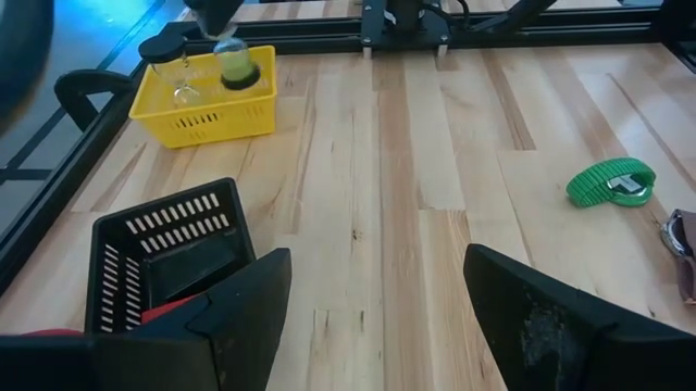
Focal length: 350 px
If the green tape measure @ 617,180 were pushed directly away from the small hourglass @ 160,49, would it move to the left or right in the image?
Right.
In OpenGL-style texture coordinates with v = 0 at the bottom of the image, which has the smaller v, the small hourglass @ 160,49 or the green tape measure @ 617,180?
The green tape measure.
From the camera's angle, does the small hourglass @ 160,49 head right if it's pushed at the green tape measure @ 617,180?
Yes.
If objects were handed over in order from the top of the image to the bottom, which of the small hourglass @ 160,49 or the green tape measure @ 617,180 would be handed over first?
The small hourglass.
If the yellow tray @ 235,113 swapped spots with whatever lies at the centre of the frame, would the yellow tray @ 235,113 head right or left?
Right.
